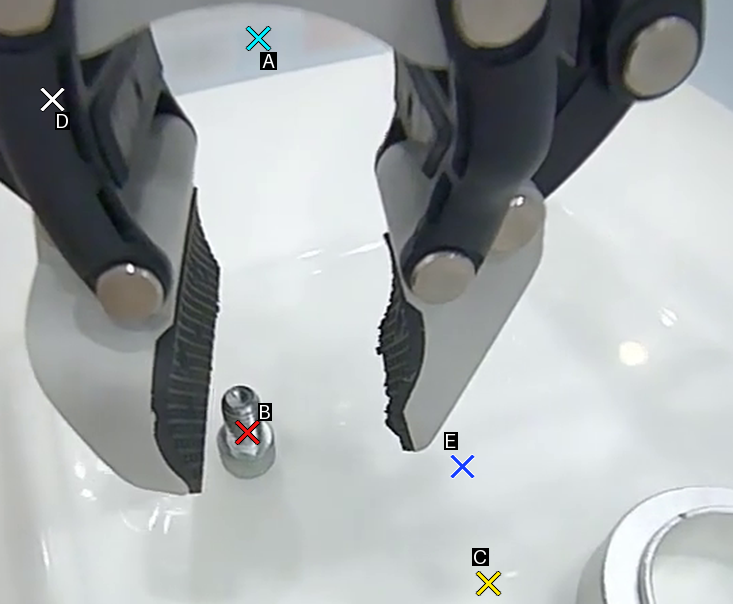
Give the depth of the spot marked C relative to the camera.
12.2cm
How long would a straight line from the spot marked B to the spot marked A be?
8.7cm
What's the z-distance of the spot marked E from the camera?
14.2cm
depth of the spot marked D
6.7cm
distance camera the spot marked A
15.5cm
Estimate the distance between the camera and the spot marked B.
13.5cm
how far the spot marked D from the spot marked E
10.9cm
